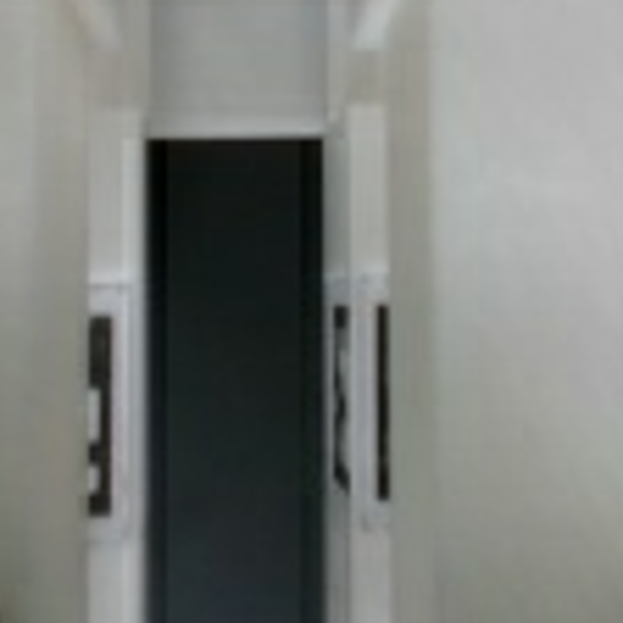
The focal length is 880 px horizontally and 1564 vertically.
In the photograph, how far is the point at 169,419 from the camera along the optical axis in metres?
0.214

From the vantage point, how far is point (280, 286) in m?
0.209

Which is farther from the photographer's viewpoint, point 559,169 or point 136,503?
point 136,503

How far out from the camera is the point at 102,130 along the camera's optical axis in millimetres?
173

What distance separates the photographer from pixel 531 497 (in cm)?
10.9

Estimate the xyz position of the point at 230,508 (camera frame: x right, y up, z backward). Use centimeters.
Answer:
(-2.0, -2.8, -22.0)

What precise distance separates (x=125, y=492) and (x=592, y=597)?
104mm

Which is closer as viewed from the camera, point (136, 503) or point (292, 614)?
point (136, 503)

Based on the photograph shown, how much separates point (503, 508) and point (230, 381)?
0.370 feet

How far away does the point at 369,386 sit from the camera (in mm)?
179

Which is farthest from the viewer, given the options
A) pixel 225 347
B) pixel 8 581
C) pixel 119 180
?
pixel 225 347

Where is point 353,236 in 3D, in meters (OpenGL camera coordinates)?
(0.009, 0.009, -0.181)

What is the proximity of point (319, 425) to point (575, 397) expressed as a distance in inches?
4.45

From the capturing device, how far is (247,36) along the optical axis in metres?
0.195

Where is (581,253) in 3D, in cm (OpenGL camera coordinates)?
(3.3, 0.4, -10.9)

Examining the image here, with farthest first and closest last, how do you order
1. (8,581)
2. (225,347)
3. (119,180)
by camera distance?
(225,347), (119,180), (8,581)

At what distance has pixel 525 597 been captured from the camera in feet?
0.358

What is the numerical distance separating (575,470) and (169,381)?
12.2cm

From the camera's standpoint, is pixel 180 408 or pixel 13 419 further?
pixel 180 408

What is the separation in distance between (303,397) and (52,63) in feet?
0.367

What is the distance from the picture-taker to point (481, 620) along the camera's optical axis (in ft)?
0.358

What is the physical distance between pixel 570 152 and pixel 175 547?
0.450 ft

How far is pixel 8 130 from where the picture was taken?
0.349 feet
